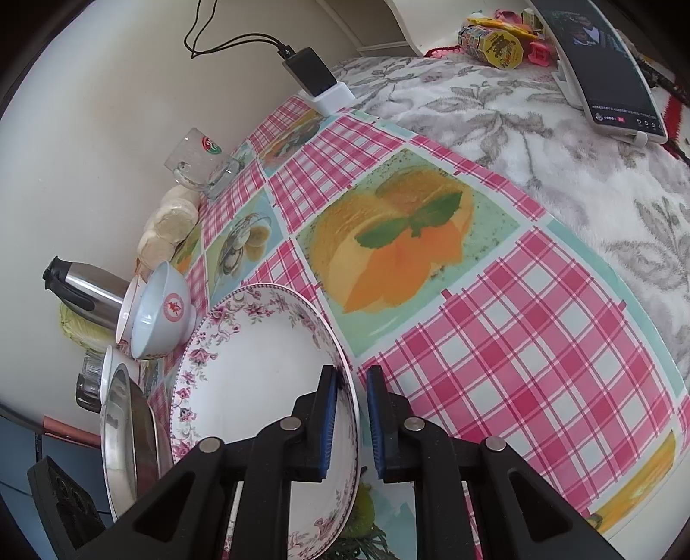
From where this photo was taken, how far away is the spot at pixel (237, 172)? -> 14.9 inches
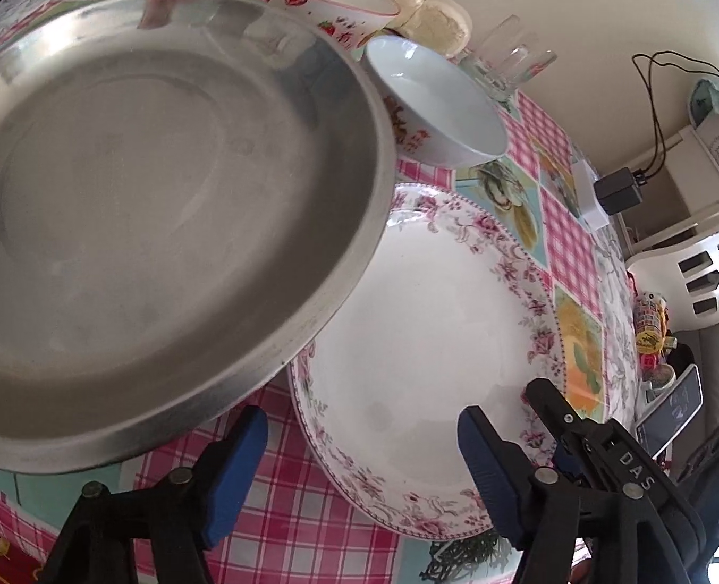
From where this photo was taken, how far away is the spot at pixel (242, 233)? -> 4.6 inches
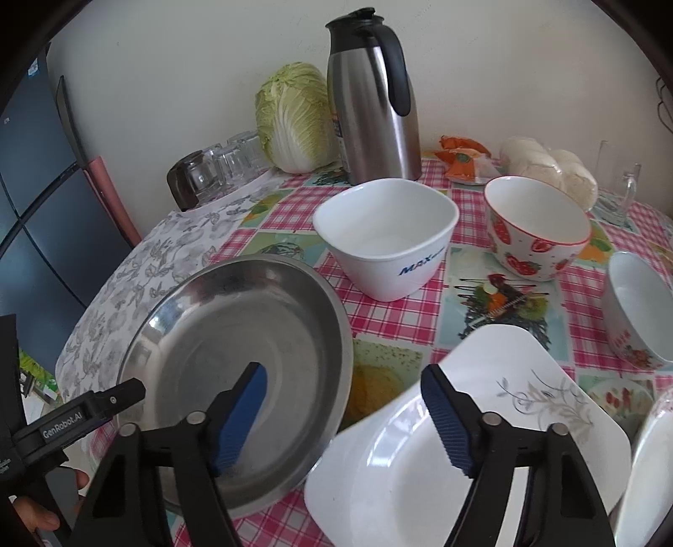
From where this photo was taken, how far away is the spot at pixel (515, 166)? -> 10.0 inches
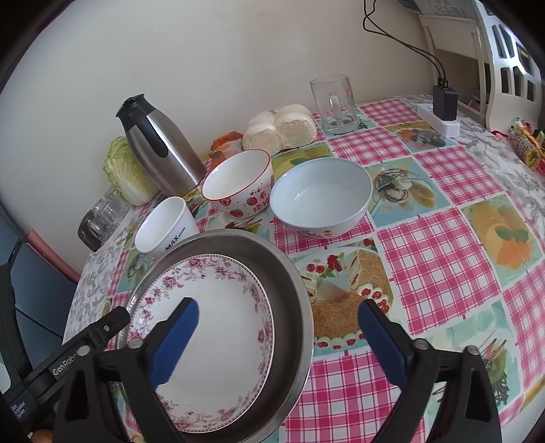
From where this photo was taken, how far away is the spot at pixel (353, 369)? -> 5.9 inches
